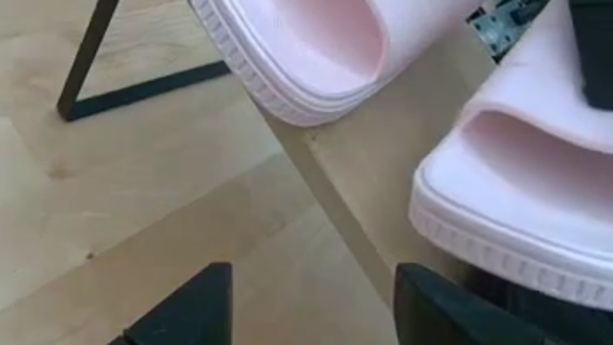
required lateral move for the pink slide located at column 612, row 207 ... right
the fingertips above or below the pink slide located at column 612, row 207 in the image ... below
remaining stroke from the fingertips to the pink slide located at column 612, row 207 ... 0.073 m
